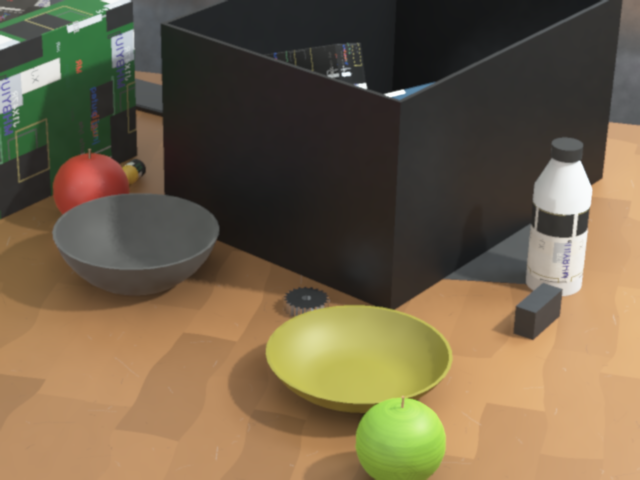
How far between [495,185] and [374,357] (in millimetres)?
266

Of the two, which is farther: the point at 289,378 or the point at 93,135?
the point at 93,135

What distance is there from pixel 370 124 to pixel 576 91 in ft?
1.071

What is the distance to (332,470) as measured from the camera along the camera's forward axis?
1.386m

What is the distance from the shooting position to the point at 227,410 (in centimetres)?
146.1

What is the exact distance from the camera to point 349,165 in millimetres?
1583

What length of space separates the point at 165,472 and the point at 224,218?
0.406 metres

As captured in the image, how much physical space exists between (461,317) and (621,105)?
74.9cm

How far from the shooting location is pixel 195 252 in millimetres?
1676

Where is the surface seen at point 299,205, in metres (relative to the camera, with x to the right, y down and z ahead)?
(-0.020, -0.034, 1.645)

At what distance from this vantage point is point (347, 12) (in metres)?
1.919

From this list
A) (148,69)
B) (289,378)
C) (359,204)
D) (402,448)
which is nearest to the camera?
(402,448)

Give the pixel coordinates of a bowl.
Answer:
[136,241]

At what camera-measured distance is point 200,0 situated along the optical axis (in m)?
2.328

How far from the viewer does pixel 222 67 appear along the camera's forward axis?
5.399 feet

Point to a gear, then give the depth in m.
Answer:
(304, 301), 1.609 m

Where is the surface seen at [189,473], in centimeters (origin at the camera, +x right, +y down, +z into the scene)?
(-10.7, 19.2, 137.8)

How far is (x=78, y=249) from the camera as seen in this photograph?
167.1 centimetres

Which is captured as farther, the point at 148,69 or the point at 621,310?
the point at 148,69
